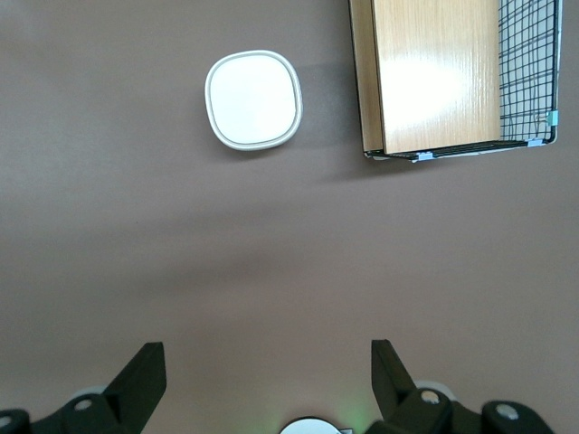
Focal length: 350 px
To be in line with the lid at x=251, y=86, the fingertips should slide 2 in to the left.
The depth of the lid at x=251, y=86 is 19 in.
For the arm to point straight at the lid at x=251, y=86, its up/down shift in the gripper's own frame is 8 in up.
